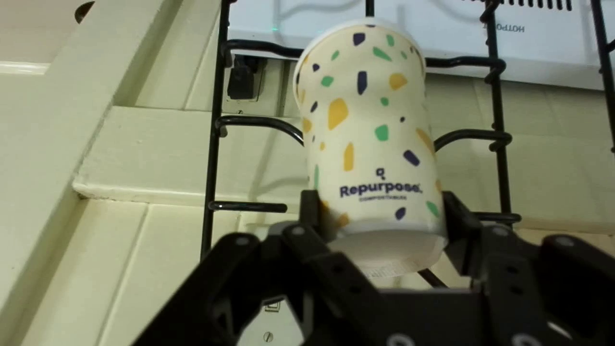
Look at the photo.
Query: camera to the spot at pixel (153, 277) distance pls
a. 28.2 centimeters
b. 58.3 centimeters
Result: a
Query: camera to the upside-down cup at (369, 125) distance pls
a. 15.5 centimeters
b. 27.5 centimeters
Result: a
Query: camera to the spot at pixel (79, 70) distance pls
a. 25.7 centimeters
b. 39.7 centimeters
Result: b
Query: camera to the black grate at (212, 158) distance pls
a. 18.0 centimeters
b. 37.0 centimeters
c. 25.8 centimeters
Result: c
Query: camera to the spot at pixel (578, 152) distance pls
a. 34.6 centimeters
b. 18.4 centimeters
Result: a
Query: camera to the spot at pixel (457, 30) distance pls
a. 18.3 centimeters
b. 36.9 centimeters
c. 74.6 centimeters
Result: b
